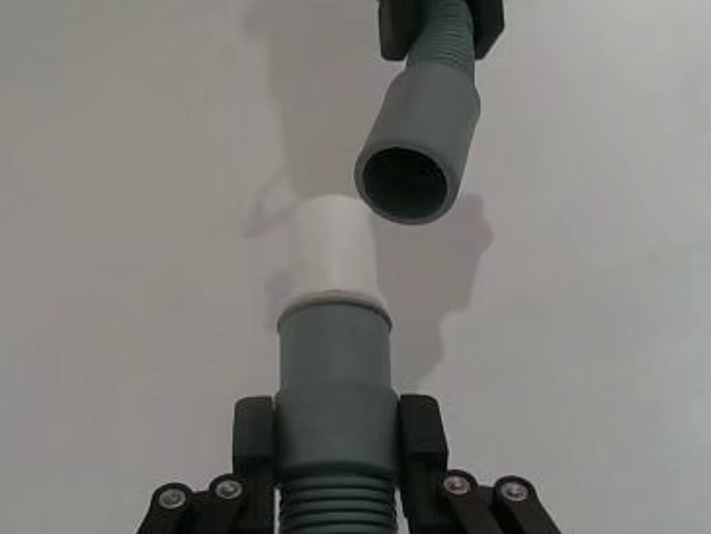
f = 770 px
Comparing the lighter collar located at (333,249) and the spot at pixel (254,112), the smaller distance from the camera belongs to the lighter collar located at (333,249).
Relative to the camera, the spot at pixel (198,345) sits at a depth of 343 millimetres.
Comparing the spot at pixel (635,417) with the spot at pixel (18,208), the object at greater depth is the spot at pixel (18,208).
